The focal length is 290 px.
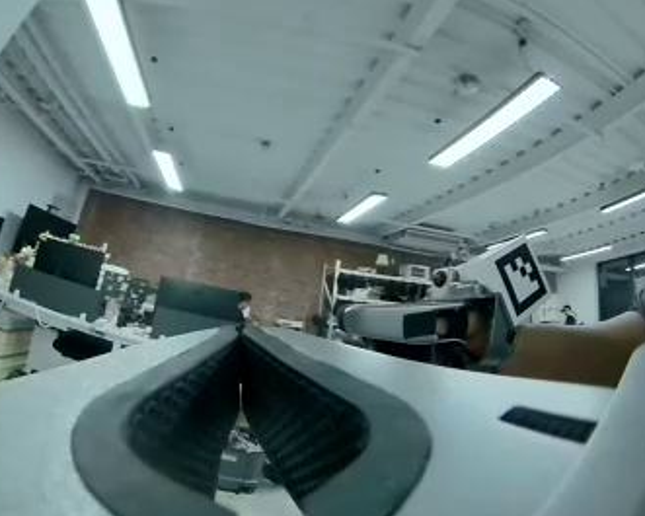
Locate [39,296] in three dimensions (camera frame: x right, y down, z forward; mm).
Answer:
(-2119, 452, 1662)

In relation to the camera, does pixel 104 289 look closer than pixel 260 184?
Yes

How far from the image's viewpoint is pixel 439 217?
5220 millimetres

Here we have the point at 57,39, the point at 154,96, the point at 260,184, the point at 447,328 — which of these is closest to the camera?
the point at 447,328

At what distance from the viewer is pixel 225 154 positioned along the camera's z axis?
3.538 metres

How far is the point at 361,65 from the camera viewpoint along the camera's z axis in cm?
196.0

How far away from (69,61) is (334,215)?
4232 mm

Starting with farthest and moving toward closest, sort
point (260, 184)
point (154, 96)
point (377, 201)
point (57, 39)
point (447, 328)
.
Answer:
point (260, 184) → point (377, 201) → point (154, 96) → point (57, 39) → point (447, 328)

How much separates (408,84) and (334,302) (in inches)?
143.00

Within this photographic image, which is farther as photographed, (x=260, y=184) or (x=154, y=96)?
(x=260, y=184)

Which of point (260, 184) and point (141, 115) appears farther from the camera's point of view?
point (260, 184)

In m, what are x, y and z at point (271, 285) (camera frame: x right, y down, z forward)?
(-0.807, 0.460, 4.889)

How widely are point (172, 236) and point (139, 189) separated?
3.320 feet

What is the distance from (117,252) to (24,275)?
264.1 centimetres

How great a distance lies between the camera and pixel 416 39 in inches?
58.58

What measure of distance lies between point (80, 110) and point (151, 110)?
87.7 centimetres

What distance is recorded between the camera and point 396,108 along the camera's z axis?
2.477 metres

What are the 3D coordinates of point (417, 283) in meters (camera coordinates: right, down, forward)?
(1.695, 0.472, 5.546)

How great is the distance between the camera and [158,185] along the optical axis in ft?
13.730

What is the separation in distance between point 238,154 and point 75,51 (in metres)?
2.301

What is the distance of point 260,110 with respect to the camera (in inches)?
100.73

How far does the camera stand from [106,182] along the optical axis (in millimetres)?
3965

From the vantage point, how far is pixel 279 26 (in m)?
1.577
